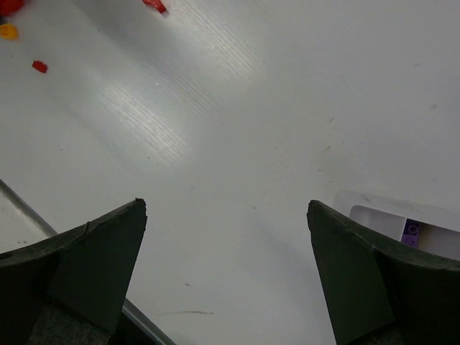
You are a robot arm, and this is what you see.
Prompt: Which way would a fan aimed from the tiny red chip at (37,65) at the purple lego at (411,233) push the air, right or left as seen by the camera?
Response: right

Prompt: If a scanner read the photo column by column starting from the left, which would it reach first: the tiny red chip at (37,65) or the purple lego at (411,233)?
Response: the tiny red chip

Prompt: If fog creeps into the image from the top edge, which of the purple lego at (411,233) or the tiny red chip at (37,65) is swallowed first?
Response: the tiny red chip

